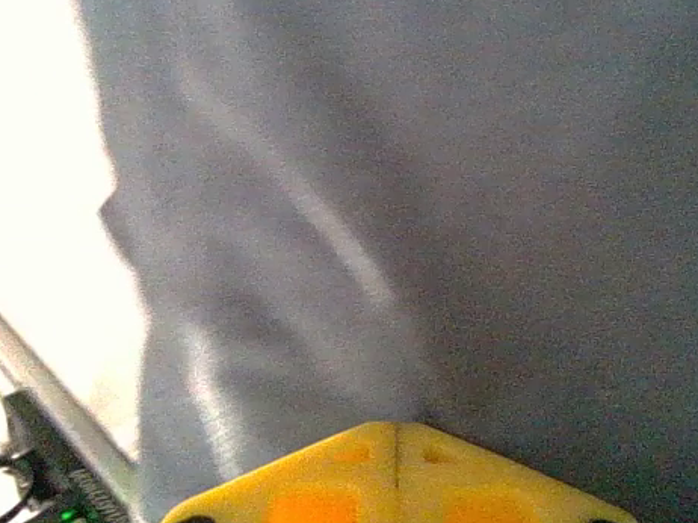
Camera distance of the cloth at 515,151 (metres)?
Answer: 0.088 metres.
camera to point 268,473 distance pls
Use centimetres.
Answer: 7.5 centimetres.
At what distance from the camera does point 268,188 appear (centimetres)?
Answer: 12.7 centimetres.
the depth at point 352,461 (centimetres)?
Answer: 7.9 centimetres.
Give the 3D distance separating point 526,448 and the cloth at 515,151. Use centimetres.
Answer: 4.9 centimetres.
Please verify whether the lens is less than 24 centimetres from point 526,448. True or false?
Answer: True.
